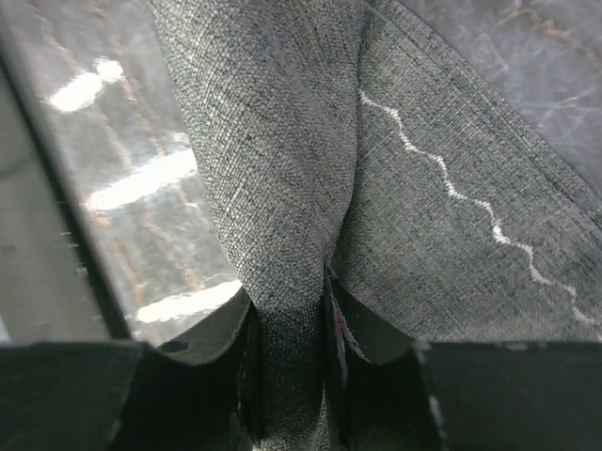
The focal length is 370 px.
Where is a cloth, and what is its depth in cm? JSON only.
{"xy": [354, 147], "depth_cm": 12.9}
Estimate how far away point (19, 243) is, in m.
0.242
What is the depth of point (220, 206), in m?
0.105
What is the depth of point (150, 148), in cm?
17.9
